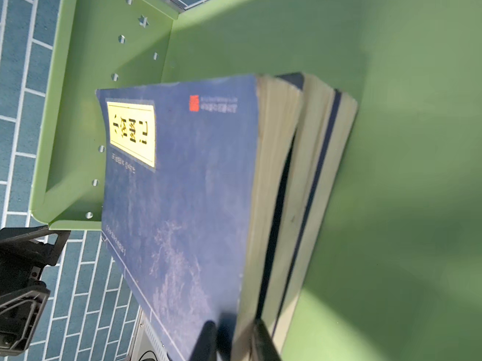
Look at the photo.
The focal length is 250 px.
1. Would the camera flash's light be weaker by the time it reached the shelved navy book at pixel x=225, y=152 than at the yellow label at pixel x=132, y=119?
No.
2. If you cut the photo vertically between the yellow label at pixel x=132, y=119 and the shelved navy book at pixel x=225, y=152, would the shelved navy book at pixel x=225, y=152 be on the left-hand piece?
No.
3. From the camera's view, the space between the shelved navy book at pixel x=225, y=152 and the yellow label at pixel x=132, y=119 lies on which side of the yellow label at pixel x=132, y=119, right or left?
Right.
